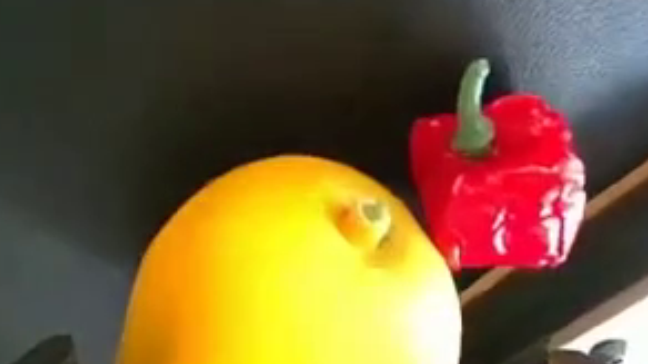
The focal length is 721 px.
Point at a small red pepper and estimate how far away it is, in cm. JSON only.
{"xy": [500, 181], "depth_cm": 10.8}
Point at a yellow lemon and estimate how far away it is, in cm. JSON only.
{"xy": [289, 340], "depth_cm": 10.0}
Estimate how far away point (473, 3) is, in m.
0.106
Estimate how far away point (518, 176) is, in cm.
10.7
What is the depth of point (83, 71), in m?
0.108
